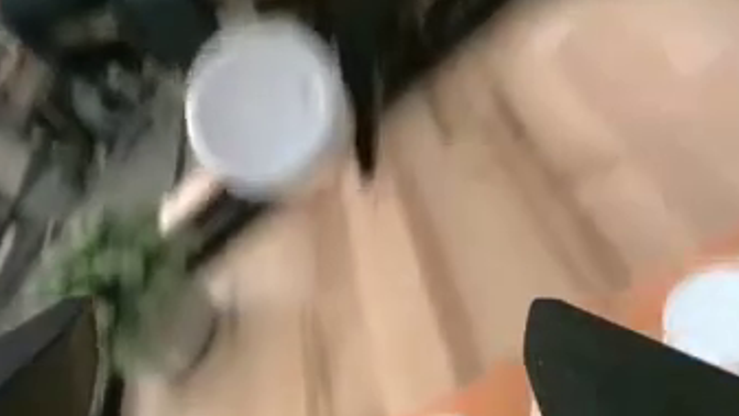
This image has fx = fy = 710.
Question: in the picture how much farther away the surface at (704, 49) is than the surface at (619, 408)
[meters]
Answer: 0.33

Question: From the camera, how far is the surface at (60, 51) (meters)?
Answer: 0.24

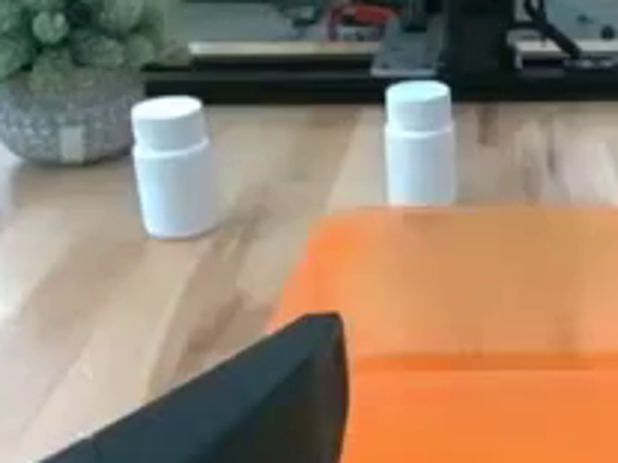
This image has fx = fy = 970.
Question: in the picture how much farther away the surface at (231, 28) is than the surface at (114, 216)
[meters]
Answer: 0.29

Question: From the camera, how far is the surface at (458, 288) (meters)?
Answer: 0.44

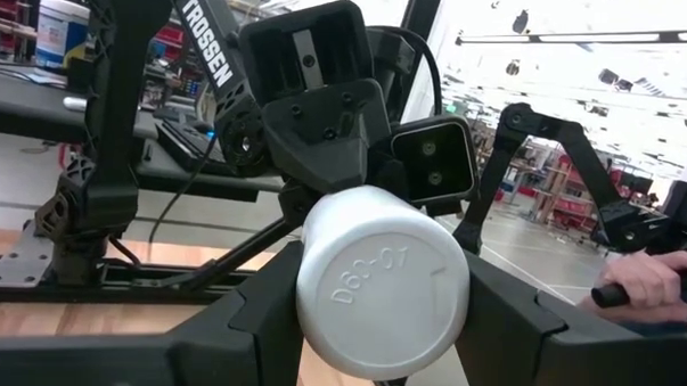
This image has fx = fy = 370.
Question: in the picture how much farther away the surface at (34, 202) is than the surface at (507, 137)
[meters]
Answer: 1.61

Question: From the camera, how far is the surface at (365, 287) (meters)?
Answer: 0.08

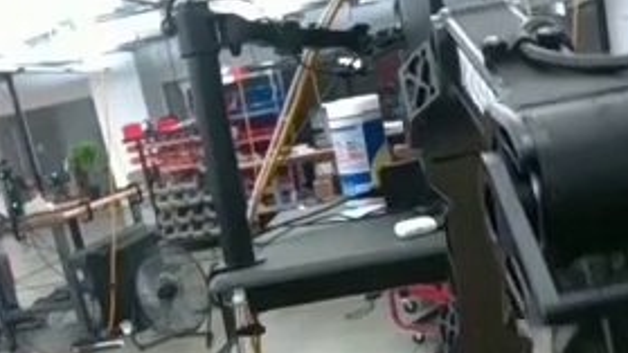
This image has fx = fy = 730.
Question: in the picture how much farther away the surface at (75, 306) is than the surface at (264, 291)
[meters]
Answer: 3.30

Question: From the camera, how far is the surface at (597, 311) (meters)?
Answer: 0.19

